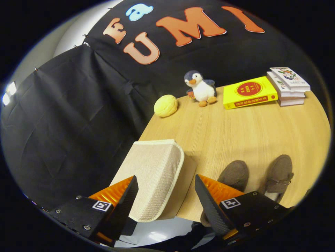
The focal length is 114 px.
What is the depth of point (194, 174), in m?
0.376
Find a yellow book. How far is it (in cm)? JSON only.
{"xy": [249, 92], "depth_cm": 38.9}
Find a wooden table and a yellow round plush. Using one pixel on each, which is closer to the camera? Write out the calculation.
Wooden table: pixel (238, 132), depth: about 37.9 cm
Yellow round plush: pixel (165, 106), depth: about 69.2 cm
Comparison: 37.9 < 69.2
Closer: wooden table
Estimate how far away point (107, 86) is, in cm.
98.7
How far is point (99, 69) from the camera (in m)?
0.915
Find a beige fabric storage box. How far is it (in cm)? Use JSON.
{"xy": [152, 175], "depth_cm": 25.7}
